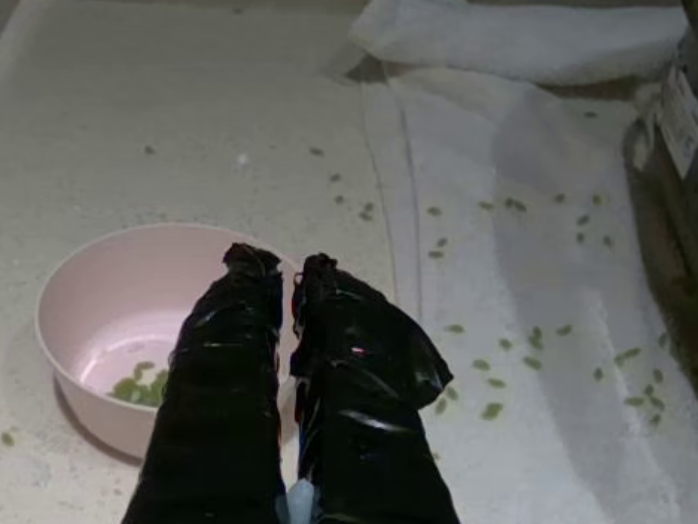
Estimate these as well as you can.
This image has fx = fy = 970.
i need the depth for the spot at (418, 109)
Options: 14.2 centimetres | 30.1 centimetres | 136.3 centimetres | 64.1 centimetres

64.1 centimetres

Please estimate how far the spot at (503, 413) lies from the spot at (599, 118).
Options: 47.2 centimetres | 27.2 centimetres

27.2 centimetres

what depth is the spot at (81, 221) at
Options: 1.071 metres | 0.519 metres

0.519 metres

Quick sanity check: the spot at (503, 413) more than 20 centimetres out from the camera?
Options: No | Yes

Yes

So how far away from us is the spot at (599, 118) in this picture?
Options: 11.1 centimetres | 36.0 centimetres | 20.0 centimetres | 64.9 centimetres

64.9 centimetres

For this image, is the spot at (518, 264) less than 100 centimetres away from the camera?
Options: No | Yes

Yes

